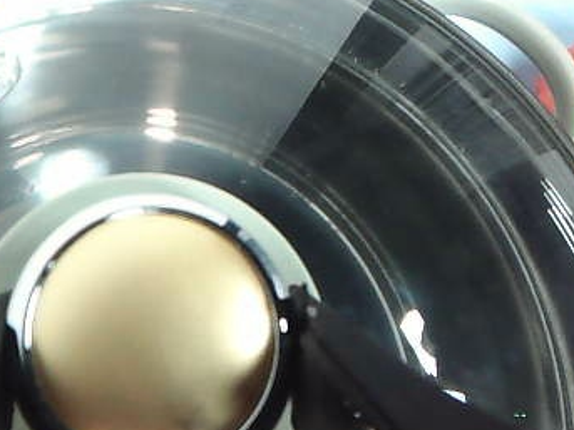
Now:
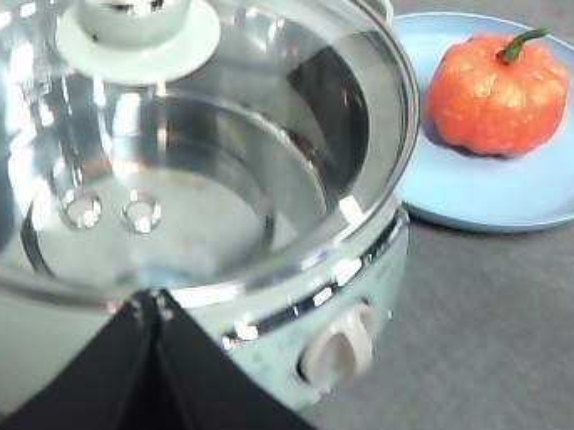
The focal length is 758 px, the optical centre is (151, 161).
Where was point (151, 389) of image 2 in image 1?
on the gripper
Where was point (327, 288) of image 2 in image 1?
out of view
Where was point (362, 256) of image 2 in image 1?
out of view
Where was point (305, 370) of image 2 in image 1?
out of view
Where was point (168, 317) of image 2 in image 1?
on the gripper
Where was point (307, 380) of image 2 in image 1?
out of view
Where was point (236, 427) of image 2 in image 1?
on the gripper
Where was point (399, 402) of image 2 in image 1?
out of view
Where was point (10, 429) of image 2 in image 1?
on the gripper
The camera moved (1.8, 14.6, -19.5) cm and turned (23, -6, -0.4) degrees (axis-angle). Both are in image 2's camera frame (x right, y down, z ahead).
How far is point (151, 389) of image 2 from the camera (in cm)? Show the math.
Match in image 1: it moves with the camera, so can't triangulate
Depth ≈ 11.2 cm
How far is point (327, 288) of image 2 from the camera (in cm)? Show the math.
Match in image 1: out of view, so can't triangulate
Depth ≈ 28.6 cm
